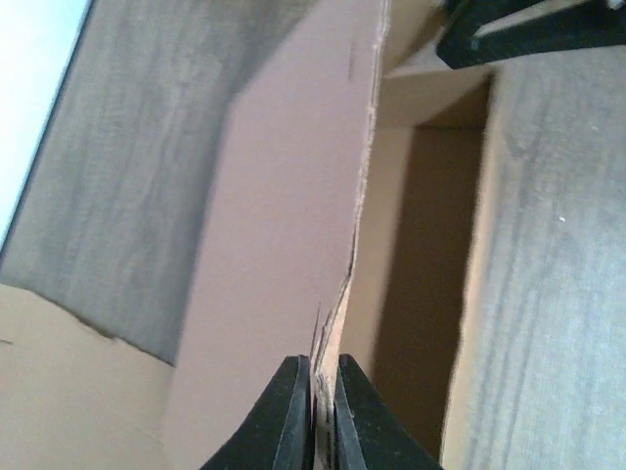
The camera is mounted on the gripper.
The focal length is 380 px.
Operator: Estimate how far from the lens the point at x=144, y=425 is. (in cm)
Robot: It's about 33.3 cm away.
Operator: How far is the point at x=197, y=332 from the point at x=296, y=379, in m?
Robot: approx 0.269 m
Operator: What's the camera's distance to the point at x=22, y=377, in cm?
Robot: That's 37.9 cm.
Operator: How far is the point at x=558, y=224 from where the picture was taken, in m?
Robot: The point at x=558, y=224 sits about 0.275 m away.
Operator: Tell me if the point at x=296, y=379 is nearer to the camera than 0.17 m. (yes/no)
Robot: Yes
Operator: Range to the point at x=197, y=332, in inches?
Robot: 12.7 in.
